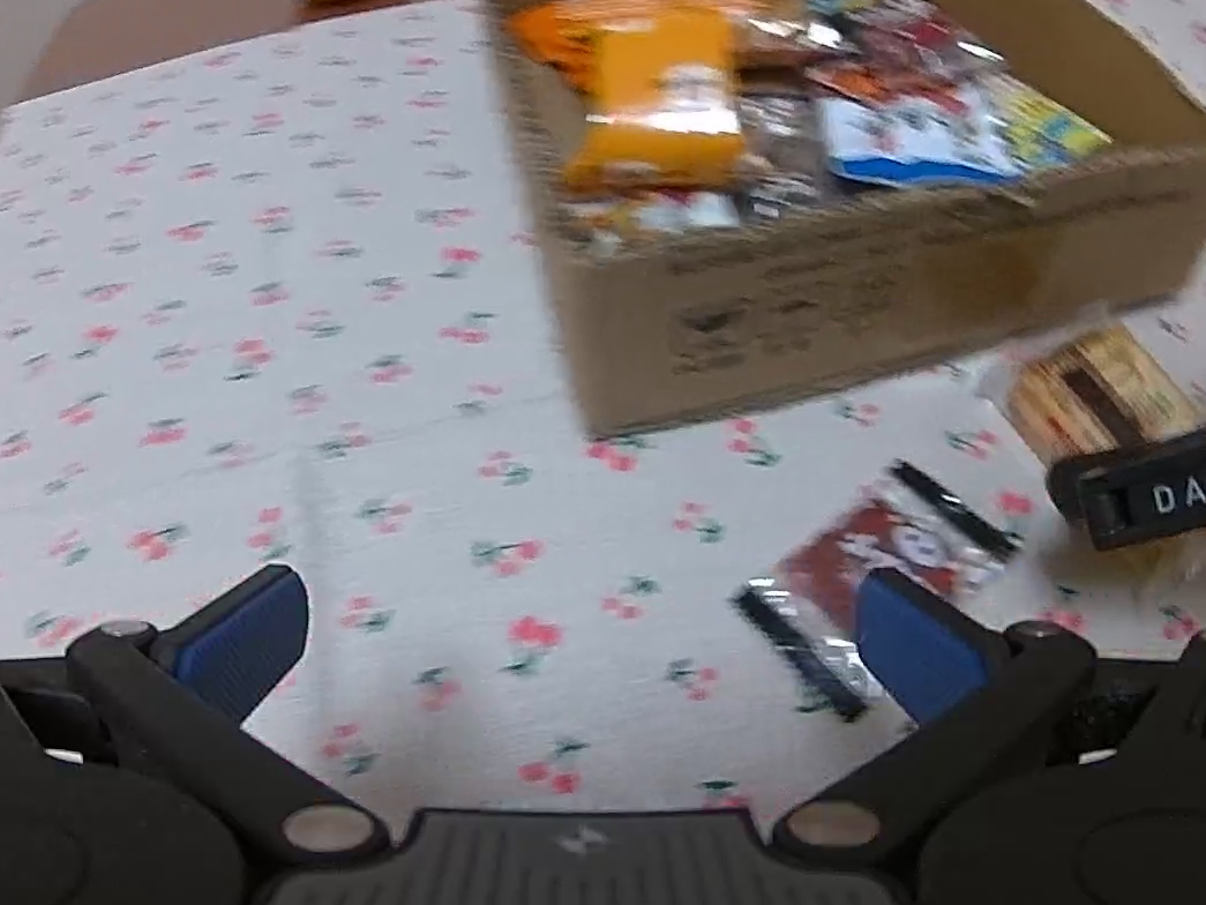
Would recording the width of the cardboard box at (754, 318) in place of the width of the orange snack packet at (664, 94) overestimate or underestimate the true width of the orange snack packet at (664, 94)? overestimate
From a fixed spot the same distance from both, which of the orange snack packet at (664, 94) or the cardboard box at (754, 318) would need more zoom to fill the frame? the orange snack packet
